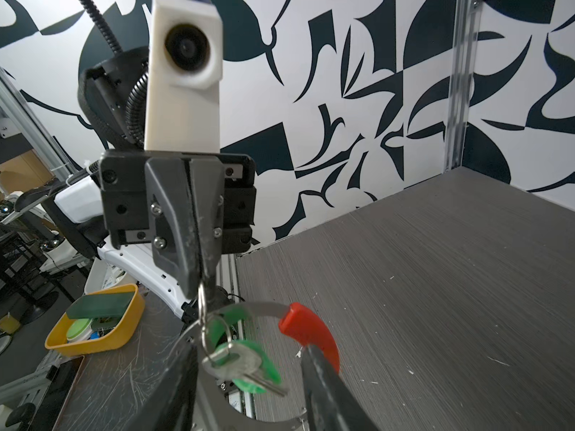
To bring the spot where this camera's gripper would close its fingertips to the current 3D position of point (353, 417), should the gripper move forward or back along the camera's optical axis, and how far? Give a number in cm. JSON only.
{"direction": "back", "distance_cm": 3.1}

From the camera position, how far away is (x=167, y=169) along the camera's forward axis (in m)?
0.125

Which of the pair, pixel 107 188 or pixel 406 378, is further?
pixel 406 378

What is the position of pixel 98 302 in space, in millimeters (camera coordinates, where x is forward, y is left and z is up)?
(606, 534, -230)

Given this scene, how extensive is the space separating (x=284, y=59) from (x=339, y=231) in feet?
1.413

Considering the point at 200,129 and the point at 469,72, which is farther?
the point at 469,72

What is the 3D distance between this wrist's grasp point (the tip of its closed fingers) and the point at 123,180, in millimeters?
113

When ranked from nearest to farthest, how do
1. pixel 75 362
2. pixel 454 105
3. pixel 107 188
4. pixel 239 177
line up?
pixel 107 188 < pixel 239 177 < pixel 75 362 < pixel 454 105

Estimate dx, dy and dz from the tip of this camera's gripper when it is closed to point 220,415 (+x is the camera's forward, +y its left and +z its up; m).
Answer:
(0.006, 0.013, -0.028)

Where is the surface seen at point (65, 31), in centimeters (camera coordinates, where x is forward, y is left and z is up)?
(42.8, 44.7, 35.0)

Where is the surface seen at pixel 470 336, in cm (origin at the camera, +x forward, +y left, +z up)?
(43.4, -28.6, -18.1)

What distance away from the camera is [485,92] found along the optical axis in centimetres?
68.9

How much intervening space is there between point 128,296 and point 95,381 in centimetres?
19.1

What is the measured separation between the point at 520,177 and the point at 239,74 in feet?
2.354

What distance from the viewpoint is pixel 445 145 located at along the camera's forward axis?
817 mm

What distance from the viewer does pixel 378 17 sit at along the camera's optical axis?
0.600 metres

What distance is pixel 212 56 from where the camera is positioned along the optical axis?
11.7cm

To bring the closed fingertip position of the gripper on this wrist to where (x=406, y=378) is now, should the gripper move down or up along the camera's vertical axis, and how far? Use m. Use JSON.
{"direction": "down", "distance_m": 0.185}

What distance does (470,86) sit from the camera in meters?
0.715

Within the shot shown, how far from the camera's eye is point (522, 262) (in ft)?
1.698

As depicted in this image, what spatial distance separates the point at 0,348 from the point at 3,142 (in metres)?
2.464

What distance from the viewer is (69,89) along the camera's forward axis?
1.533ft

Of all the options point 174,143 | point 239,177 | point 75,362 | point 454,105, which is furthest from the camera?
point 454,105

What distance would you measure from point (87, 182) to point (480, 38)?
0.891m

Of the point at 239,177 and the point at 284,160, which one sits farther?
the point at 284,160

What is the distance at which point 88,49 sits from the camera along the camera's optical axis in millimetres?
449

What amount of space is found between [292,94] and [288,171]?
19.0 cm
